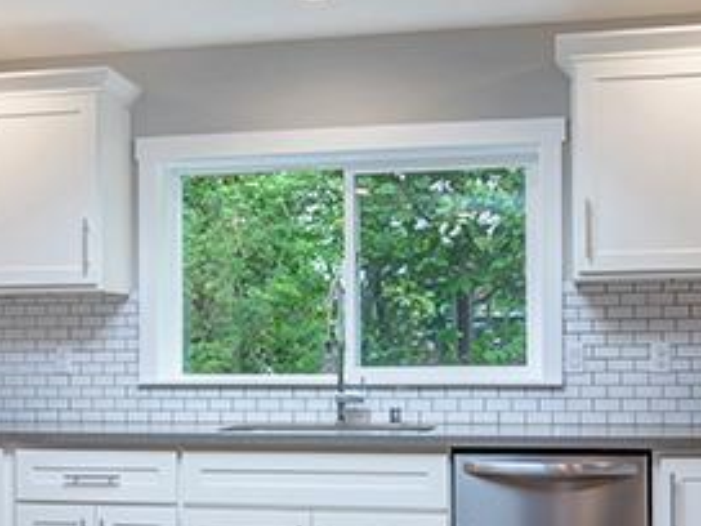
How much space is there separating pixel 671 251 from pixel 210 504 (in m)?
1.76

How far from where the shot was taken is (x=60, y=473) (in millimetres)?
3691

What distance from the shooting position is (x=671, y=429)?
152 inches

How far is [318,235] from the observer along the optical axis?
14.4 feet

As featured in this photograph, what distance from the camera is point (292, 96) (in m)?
4.31

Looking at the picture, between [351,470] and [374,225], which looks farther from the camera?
[374,225]

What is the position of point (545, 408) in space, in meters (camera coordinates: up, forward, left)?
(-0.54, 4.03, -0.71)

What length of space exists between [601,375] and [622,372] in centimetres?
7

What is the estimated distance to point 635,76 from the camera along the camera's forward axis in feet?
12.4

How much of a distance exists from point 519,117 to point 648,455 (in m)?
1.39

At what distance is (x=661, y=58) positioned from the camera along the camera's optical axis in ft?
12.3

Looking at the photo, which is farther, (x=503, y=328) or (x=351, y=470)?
(x=503, y=328)

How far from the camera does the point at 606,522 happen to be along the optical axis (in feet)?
11.1

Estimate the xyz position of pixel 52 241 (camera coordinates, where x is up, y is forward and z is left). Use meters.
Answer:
(0.08, 4.06, 1.11)

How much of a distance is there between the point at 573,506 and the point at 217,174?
6.48 ft

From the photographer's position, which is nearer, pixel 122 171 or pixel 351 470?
pixel 351 470

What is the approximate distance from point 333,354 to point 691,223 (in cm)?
140

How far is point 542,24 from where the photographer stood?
4154 millimetres

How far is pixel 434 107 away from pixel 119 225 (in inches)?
50.9

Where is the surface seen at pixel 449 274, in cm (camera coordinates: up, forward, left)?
(-5, 428, -38)

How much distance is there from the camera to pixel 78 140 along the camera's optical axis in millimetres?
4081
